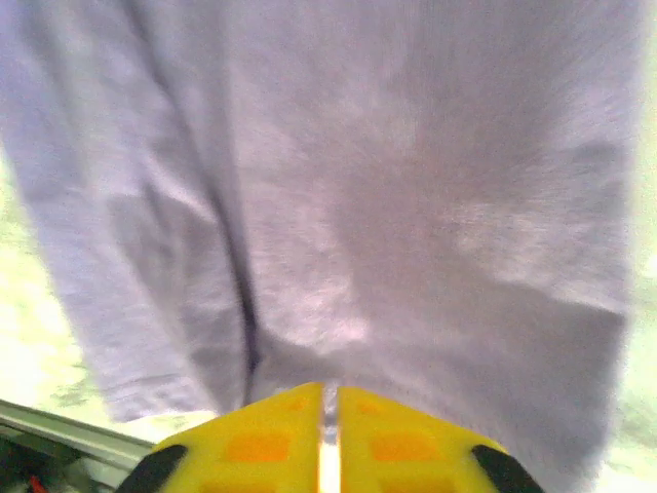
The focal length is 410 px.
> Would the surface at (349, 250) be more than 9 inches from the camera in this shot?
No.
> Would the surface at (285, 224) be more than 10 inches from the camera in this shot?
No.
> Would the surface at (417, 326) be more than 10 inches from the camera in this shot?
No.
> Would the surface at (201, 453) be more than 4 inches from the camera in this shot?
No.
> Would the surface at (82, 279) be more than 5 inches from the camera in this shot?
Yes.
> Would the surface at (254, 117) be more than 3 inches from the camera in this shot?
Yes.
